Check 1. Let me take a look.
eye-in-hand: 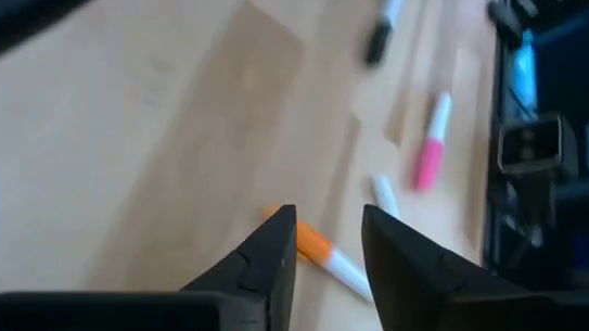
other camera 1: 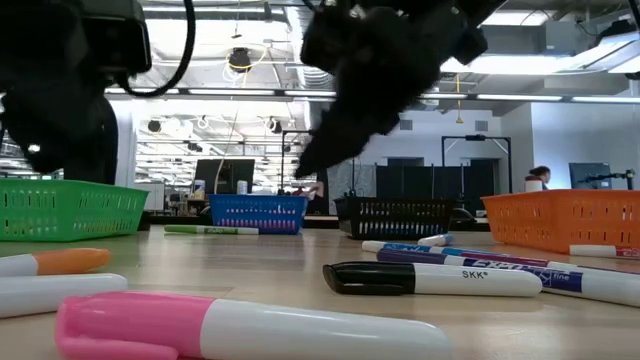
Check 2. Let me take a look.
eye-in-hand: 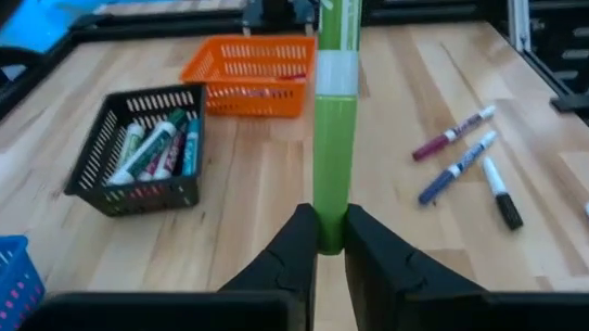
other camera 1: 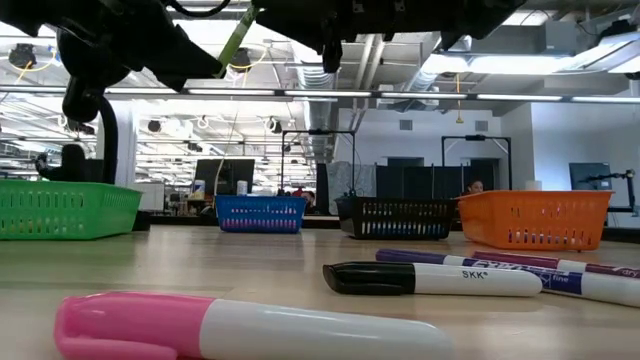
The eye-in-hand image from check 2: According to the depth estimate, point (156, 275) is 29 centimeters from the camera.
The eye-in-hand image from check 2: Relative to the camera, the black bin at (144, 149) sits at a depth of 35 centimeters.
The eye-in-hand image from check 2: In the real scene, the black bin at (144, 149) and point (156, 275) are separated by 13 centimeters, point to point.
